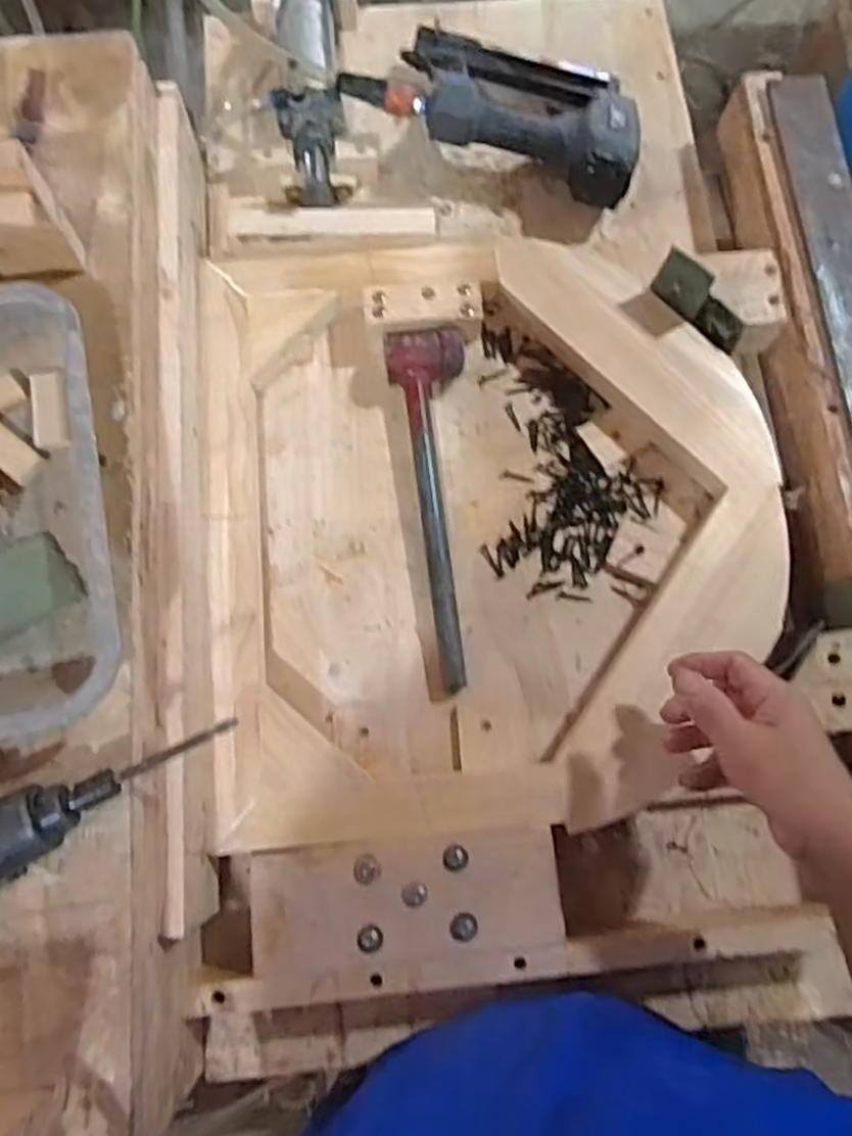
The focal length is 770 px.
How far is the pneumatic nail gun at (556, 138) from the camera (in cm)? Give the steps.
Edge pixels: (401, 56), (639, 158)
Physical size ≈ 25.1 cm
Size in pixels = √((639 - 401)² + (158 - 56)²) = 259 px
Distance = focal length · physical size / size in pixels = 770 · 25.1 / 259 = 74.6 cm
